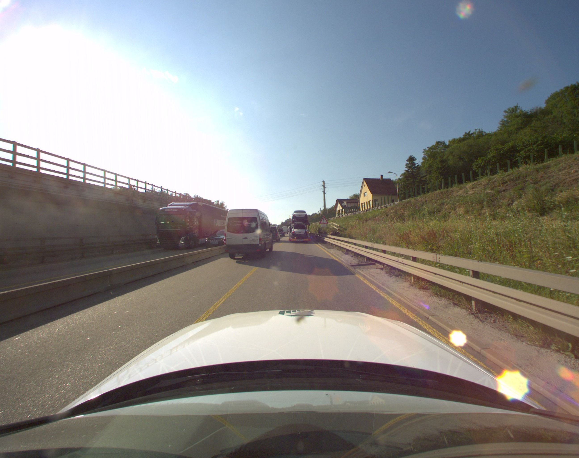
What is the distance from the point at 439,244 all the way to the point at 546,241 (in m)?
3.40

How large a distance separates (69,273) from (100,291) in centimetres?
444

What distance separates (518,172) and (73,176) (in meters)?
29.7

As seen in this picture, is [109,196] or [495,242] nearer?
[495,242]

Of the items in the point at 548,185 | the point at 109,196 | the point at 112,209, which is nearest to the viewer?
the point at 548,185

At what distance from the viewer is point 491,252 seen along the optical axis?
693 cm

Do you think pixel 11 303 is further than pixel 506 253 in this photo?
No

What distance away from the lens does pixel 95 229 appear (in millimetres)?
17592

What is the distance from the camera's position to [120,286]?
601cm

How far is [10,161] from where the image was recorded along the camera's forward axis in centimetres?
1162

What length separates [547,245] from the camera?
5.52m

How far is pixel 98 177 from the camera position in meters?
16.7

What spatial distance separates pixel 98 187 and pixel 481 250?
2389 cm

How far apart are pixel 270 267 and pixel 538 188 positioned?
1467 centimetres

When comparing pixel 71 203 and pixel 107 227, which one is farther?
pixel 107 227

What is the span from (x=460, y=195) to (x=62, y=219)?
2907 cm

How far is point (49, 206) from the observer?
1440cm

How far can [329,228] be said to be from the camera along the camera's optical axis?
31695 mm

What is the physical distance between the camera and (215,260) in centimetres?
1109

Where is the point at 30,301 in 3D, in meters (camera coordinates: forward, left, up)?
(4.05, 4.92, -1.35)

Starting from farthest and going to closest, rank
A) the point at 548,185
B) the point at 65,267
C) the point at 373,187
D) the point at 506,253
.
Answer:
the point at 373,187
the point at 548,185
the point at 65,267
the point at 506,253

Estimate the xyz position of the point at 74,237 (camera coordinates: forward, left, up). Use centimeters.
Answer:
(1431, 1450, -65)

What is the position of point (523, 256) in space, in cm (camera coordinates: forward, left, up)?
(601, -637, -79)
